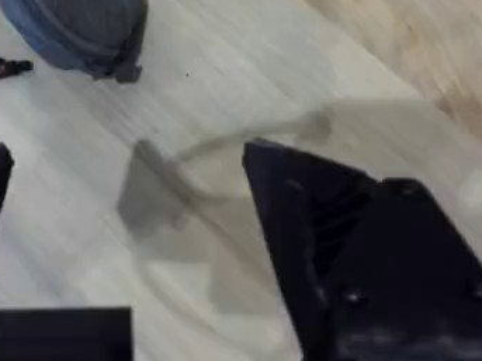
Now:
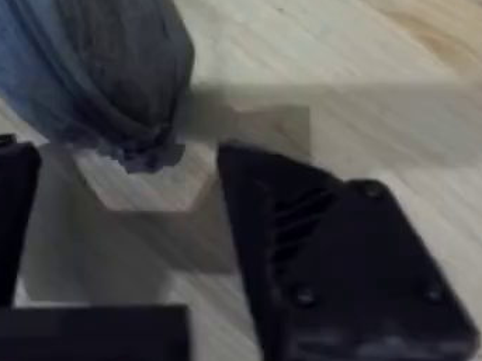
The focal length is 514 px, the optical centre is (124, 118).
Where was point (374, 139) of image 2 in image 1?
[264, 62]
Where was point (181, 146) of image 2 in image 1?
[139, 68]
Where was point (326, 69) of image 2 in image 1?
[233, 14]
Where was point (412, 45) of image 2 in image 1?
out of view
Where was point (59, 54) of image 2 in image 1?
out of view
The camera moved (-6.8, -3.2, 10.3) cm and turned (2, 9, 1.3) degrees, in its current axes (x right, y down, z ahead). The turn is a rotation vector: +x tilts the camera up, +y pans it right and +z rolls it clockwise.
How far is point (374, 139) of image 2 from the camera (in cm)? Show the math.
Same point in image 1: (264, 62)
Lens distortion: small
Without the rotation = (264, 62) rotated by (-2, -9, -1.3) degrees = (179, 79)
Parallax in x = 179 - 374 = -195 px
Pixels from centre = 179 - 124 = 55 px
Depth = (focal length * move right - pixels from centre * move ahead) / parallax = (514 * (-6.8) - 55 * 10.3) / (-195) = (-3495.2 - 566.5) / (-195) = -4061.7 / (-195) = 20.8 cm
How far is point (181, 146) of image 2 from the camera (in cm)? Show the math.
Same point in image 1: (139, 68)
Lens distortion: small
Without the rotation = (139, 68) rotated by (-2, -9, -1.3) degrees = (57, 86)
Parallax in x = 57 - 181 = -124 px
Pixels from centre = 57 - 124 = -67 px
Depth = (focal length * move right - pixels from centre * move ahead) / parallax = (514 * (-6.8) - (-67) * 10.3) / (-124) = (-3495.2 - (-690.1)) / (-124) = -2805.1 / (-124) = 22.6 cm
